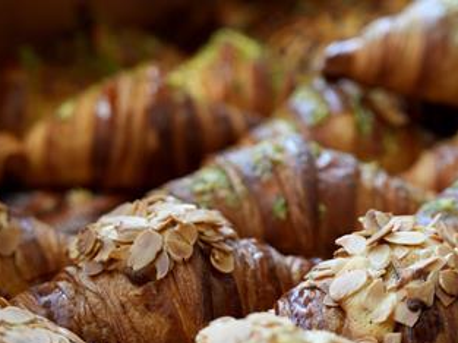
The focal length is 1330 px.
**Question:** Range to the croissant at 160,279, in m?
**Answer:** 0.623

